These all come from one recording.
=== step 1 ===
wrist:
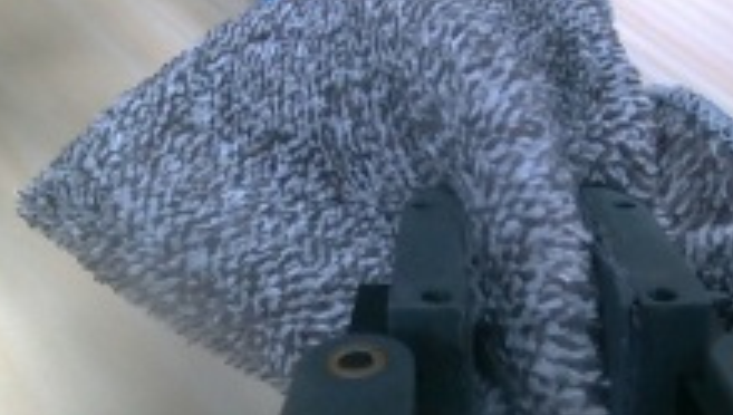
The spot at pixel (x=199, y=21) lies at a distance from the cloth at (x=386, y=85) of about 18.1 cm.
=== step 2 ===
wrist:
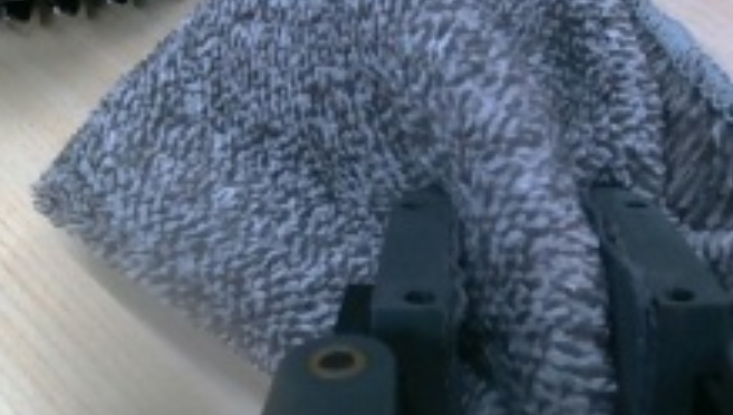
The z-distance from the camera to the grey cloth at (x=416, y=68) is 9.9 cm.
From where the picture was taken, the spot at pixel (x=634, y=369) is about 7.1 cm away.
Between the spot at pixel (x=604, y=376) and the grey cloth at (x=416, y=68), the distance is 4.7 cm.
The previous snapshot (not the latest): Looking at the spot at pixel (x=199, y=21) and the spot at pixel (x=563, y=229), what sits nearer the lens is the spot at pixel (x=563, y=229).
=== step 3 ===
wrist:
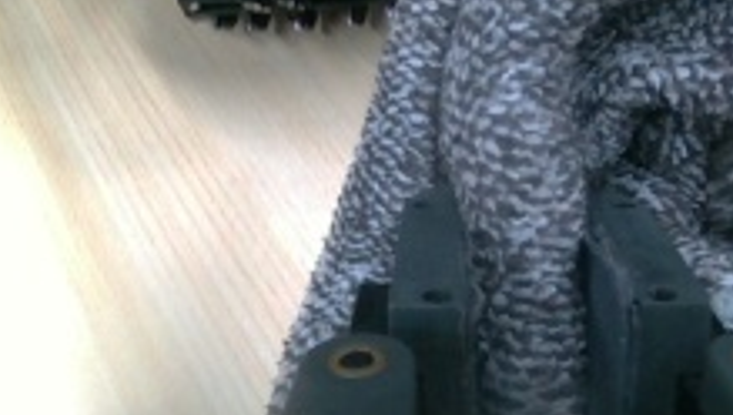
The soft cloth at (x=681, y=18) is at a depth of 8.2 cm.
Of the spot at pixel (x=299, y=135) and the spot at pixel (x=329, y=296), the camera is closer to the spot at pixel (x=329, y=296).
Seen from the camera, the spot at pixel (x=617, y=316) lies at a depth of 6.7 cm.
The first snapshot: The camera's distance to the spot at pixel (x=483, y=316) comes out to 8.5 cm.
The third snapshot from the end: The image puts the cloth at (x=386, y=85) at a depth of 10.3 cm.
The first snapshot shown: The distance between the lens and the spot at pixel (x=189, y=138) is 11.1 cm.
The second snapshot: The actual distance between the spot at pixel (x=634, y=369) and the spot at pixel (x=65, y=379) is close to 10.3 cm.
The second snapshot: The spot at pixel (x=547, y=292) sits 7.9 cm from the camera.
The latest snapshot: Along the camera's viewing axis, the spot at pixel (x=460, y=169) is 8.3 cm out.
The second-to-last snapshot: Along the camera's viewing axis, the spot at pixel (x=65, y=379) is 13.5 cm out.
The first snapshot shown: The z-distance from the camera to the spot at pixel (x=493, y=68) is 9.5 cm.
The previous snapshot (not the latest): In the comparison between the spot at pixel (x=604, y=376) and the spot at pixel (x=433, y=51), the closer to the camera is the spot at pixel (x=604, y=376).
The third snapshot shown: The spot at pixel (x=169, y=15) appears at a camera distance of 17.6 cm.
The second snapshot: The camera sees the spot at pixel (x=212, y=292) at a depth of 10.1 cm.
